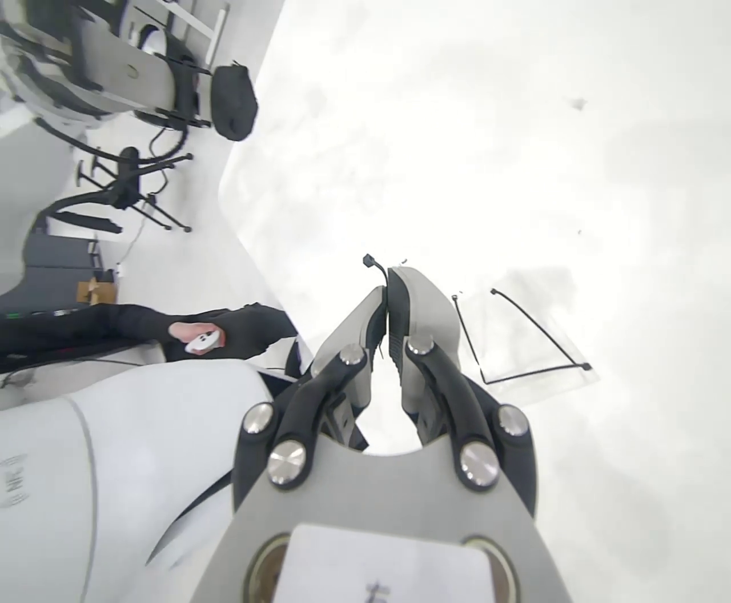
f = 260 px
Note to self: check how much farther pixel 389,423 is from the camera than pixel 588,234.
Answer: 10.0 cm.
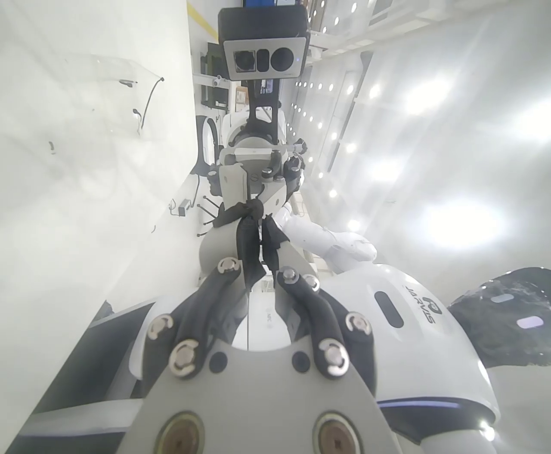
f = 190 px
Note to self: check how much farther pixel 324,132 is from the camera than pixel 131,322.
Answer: 546.4 cm.
